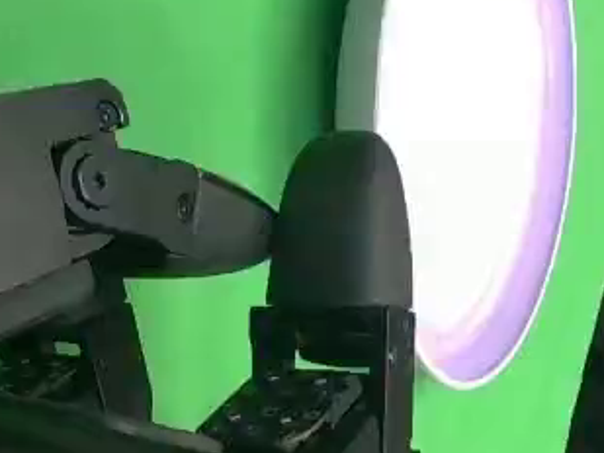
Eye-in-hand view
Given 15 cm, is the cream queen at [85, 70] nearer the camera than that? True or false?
not in this picture
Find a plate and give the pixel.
[475, 102]
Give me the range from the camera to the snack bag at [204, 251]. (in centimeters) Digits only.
snack bag not found
